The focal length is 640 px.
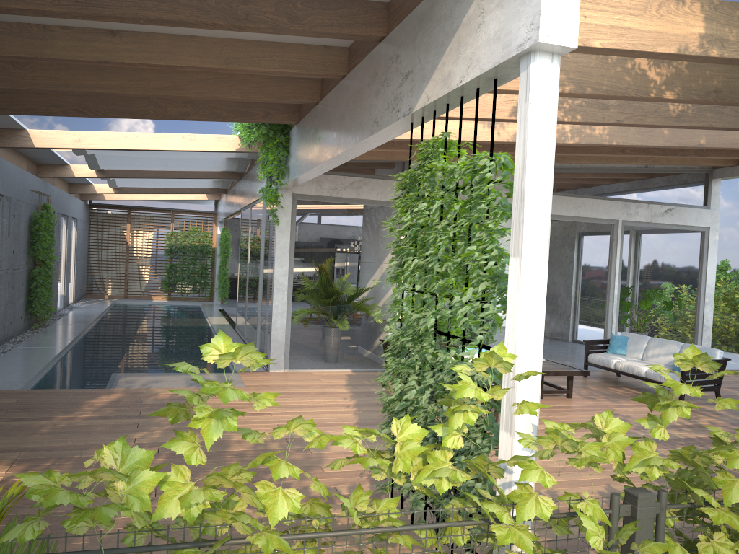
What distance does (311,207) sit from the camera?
377 inches

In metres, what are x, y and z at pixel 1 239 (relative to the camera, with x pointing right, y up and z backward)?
(-6.01, 0.62, -10.45)

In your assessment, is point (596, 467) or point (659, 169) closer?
point (596, 467)

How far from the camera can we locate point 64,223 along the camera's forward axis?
16824mm

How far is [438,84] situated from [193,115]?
4.75 m

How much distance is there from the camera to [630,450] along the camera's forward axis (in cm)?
629

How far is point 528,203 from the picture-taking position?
9.39 ft

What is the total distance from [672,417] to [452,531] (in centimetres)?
97

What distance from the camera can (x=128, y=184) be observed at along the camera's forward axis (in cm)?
1682

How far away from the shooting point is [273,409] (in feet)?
23.6

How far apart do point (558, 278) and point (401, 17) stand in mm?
7298

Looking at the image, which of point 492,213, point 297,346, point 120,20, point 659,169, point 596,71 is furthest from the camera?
point 659,169

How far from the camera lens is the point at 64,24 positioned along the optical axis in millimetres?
5131

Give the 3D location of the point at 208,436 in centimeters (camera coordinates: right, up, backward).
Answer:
(-46, -45, -182)

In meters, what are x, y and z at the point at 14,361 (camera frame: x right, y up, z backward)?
(-5.17, -1.23, -9.33)

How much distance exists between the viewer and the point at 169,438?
19.3 feet

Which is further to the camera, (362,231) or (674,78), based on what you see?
(362,231)

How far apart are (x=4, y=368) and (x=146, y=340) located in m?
3.93

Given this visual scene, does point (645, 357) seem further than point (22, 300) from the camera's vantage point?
No

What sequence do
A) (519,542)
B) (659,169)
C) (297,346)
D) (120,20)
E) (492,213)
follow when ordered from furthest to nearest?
(659,169) > (297,346) > (120,20) > (492,213) > (519,542)

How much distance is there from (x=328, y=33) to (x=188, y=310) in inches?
616

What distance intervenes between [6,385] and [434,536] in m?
7.13

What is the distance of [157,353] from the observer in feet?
36.4
